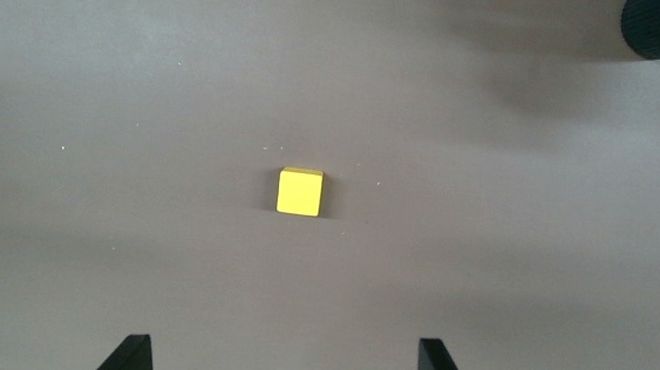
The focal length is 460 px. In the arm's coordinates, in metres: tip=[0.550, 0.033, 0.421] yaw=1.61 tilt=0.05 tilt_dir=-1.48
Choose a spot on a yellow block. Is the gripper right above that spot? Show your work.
Yellow block: pixel (299, 193)
Where the gripper would land: (324, 191)
Offset right in the picture ≈ -0.029 m
Offset up in the picture ≈ 0.004 m
Picture right, in the arm's axes = (cos(yaw), sin(yaw)) = (cos(1.61), sin(1.61)) = (-0.039, 0.999)
Picture up, in the arm's axes = (-sin(yaw), cos(yaw)) = (-0.999, -0.039)
Move = offset right × picture right + offset up × picture up = -0.029 × (-0.039, 0.999) + 0.004 × (-0.999, -0.039) = (-0.003, -0.029) m
New position = tip + move = (0.550, 0.033) + (-0.003, -0.029) = (0.547, 0.004) m
Length of the move = √((-0.003)² + (-0.029)²) = 0.029 m
Lined up (within 0.02 m)? 0.029 ≥ 0.02, so no
